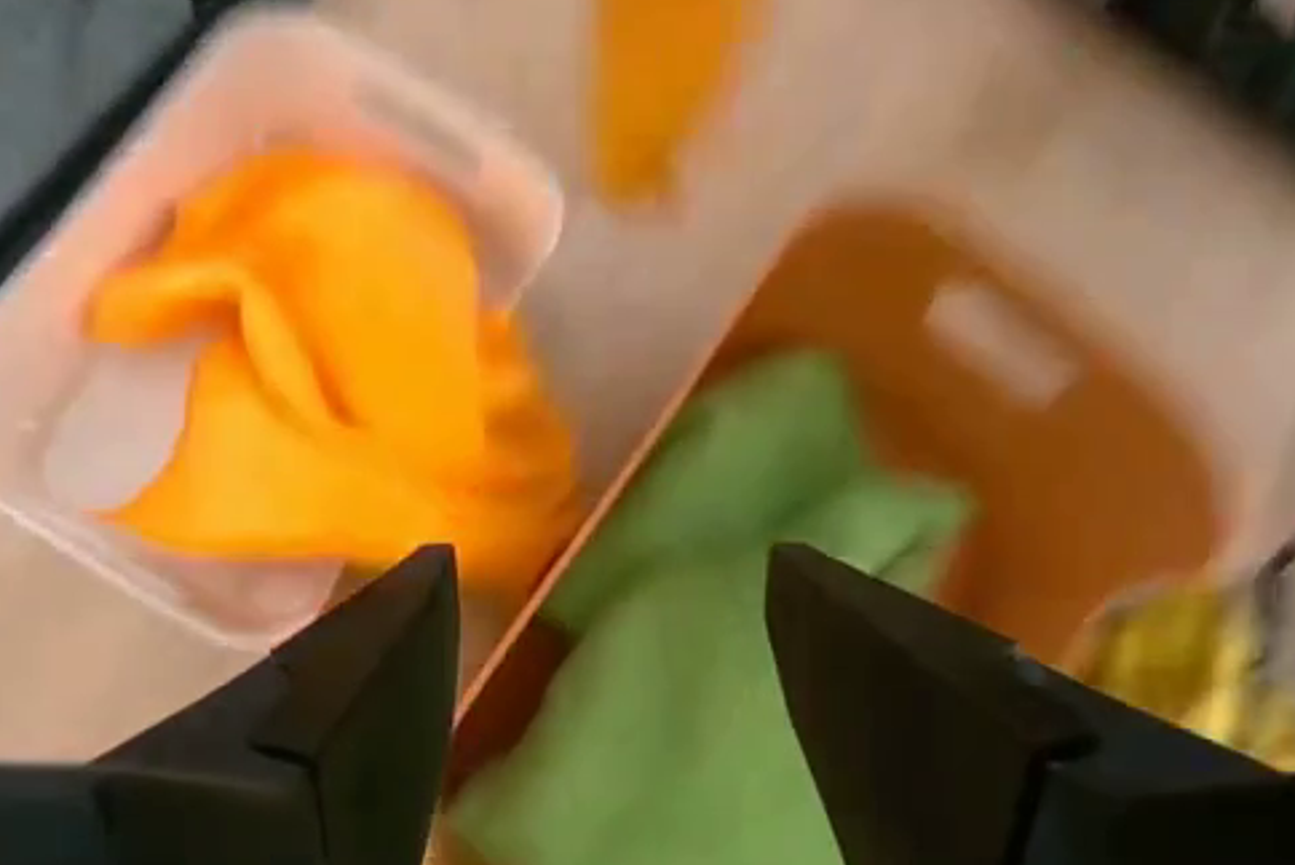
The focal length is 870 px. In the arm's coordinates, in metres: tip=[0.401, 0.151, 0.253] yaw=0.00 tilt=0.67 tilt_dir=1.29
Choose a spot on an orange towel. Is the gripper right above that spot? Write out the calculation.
Orange towel: at (375, 437)
Where the gripper would land: (426, 676)
Error right in the image: about -0.027 m
Error up in the image: about 0.074 m
Image right, in the arm's axes = (cos(yaw), sin(yaw)) = (cos(0.00), sin(0.00)) = (1.000, 0.000)
Image up, in the arm's axes = (-sin(yaw), cos(yaw)) = (0.000, 1.000)
Move = error right * image right + error up * image up = -0.027 * (1.000, 0.000) + 0.074 * (0.000, 1.000) = (-0.027, 0.074) m
Target = tip + move = (0.401, 0.151) + (-0.027, 0.074) = (0.374, 0.225) m
Length of the move = sqrt((-0.027)^2 + 0.074^2) = 0.079 m
Lined up (within 0.02 m)? 0.079 >= 0.02, so no
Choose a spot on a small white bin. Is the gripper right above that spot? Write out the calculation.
Small white bin: at (49, 411)
Where the gripper would land: (426, 676)
Error right in the image: about -0.136 m
Error up in the image: about 0.084 m
Image right, in the arm's axes = (cos(yaw), sin(yaw)) = (cos(0.00), sin(0.00)) = (1.000, 0.000)
Image up, in the arm's axes = (-sin(yaw), cos(yaw)) = (0.000, 1.000)
Move = error right * image right + error up * image up = -0.136 * (1.000, 0.000) + 0.084 * (0.000, 1.000) = (-0.136, 0.084) m
Target = tip + move = (0.401, 0.151) + (-0.136, 0.084) = (0.265, 0.235) m
Length of the move = sqrt((-0.136)^2 + 0.084^2) = 0.160 m
Lined up (within 0.02 m)? 0.160 >= 0.02, so no
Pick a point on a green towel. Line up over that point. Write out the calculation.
Green towel: at (643, 815)
Where the gripper would land: (426, 676)
Error right in the image: about 0.067 m
Error up in the image: about -0.047 m
Image right, in the arm's axes = (cos(yaw), sin(yaw)) = (cos(0.00), sin(0.00)) = (1.000, 0.000)
Image up, in the arm's axes = (-sin(yaw), cos(yaw)) = (0.000, 1.000)
Move = error right * image right + error up * image up = 0.067 * (1.000, 0.000) + (-0.047) * (0.000, 1.000) = (0.067, -0.047) m
Target = tip + move = (0.401, 0.151) + (0.067, -0.047) = (0.468, 0.104) m
Length of the move = sqrt(0.067^2 + (-0.047)^2) = 0.082 m
Lined up already (within 0.02 m)? 0.082 >= 0.02, so no
